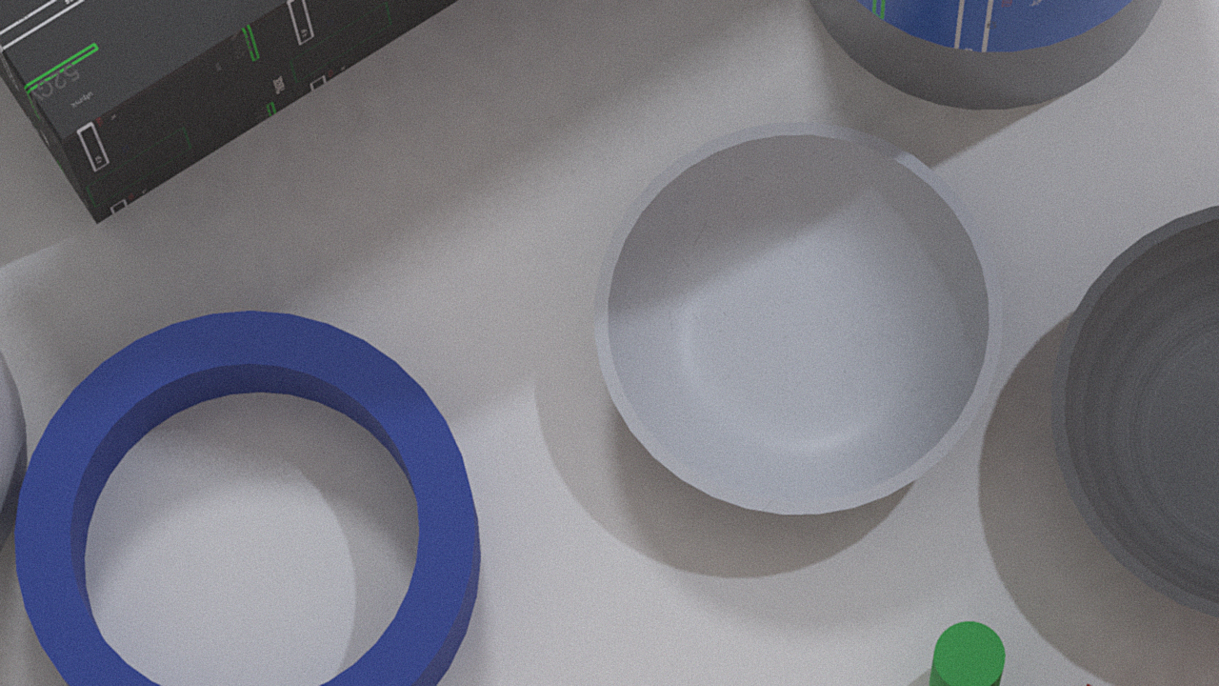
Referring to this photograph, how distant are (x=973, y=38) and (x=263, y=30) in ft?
0.51

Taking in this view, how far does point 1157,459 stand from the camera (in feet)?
3.50

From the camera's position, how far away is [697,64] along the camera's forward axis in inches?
43.30

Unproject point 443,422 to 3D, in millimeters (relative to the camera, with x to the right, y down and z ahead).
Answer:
(-36, 17, 1054)

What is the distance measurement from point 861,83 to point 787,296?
55 millimetres

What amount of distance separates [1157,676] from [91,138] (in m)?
0.26

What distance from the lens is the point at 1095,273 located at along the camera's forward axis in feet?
3.56

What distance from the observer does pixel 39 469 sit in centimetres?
105.4

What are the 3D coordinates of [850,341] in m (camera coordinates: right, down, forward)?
(0.054, 0.000, 1.077)

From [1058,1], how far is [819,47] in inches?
3.37

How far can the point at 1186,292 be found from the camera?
3.509ft

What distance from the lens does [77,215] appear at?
1.09 m

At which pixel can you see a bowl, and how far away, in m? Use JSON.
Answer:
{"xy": [798, 318], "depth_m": 1.079}

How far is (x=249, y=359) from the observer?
41.69 inches

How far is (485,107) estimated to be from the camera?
1099 mm
